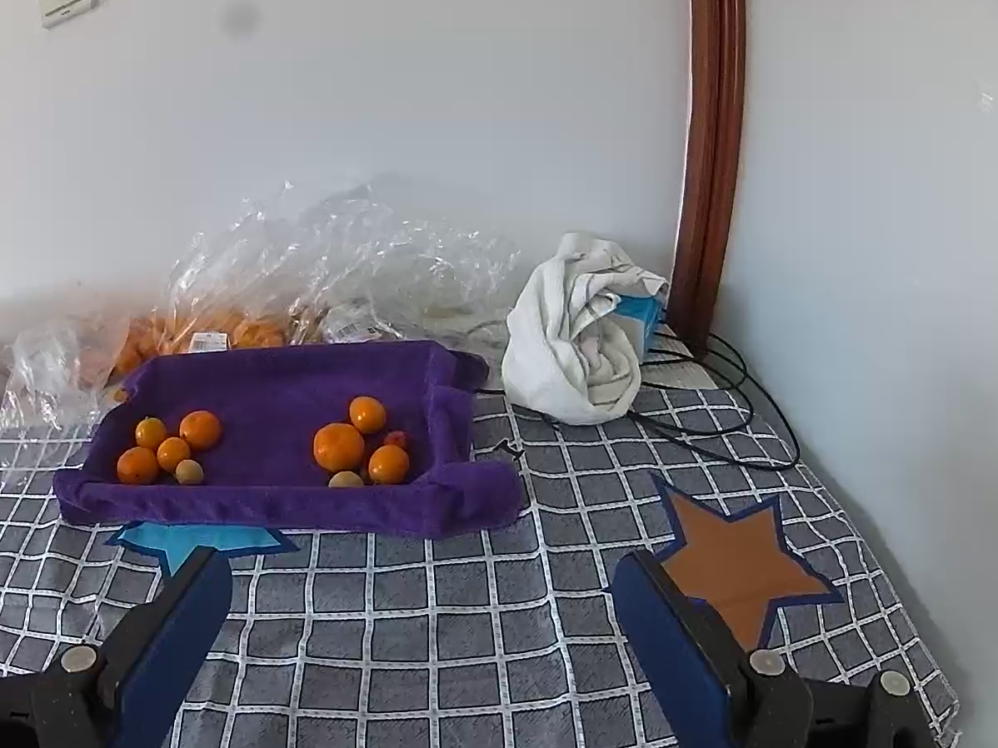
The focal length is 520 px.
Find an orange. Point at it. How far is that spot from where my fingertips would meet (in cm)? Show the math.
Where the fingertips would meet: at (427, 555), depth ≈ 12.9 cm
Orange: at (336, 446), depth ≈ 41.5 cm
Ahead = object depth - fingertip depth = 41.5 - 12.9 = 28.6 cm
Right of the fingertips ≈ -7.2 cm
Down from the fingertips ≈ -1.1 cm
Total distance = sqrt(ahead^2 + right^2 + down^2) = sqrt(28.6^2 + (-7.2)^2 + (-1.1)^2) = 29.5 cm
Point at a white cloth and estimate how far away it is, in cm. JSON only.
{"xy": [571, 363], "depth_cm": 44.0}
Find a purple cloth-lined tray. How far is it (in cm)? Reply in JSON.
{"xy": [271, 401], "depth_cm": 51.5}
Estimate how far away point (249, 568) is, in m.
0.361
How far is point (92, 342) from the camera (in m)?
0.531
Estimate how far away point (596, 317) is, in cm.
46.5
